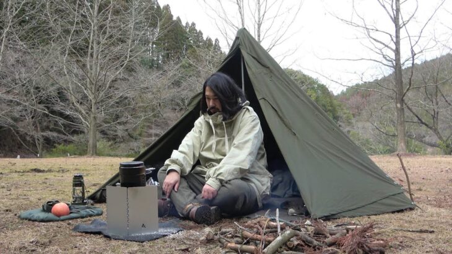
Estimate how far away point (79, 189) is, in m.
3.352
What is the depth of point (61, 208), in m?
2.895
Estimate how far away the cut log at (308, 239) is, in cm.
190.2
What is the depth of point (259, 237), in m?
1.955
